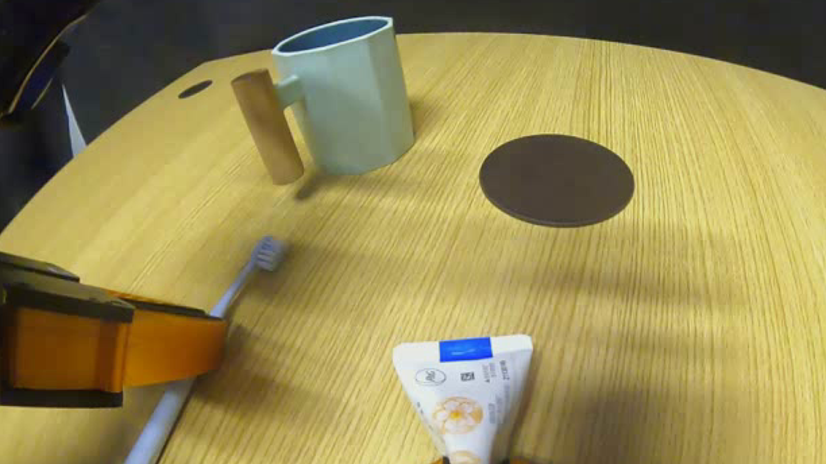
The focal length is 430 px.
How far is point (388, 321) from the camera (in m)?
0.204
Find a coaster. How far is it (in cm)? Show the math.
Pixel: (556, 180)
Edges: (479, 180), (635, 180)
Span in pixels = 635 - 479 = 156 px
True span ~ 9.7 cm
Distance from the camera = focal length * true span / span in pixels = 430 * 9.7 / 156 = 26.7 cm
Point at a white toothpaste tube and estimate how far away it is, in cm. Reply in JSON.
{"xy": [464, 393], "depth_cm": 14.7}
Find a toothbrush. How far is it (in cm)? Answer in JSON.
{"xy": [157, 436], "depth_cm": 16.4}
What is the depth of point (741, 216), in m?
0.222
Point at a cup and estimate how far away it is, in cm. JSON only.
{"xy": [343, 104], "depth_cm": 24.2}
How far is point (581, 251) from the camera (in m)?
0.217
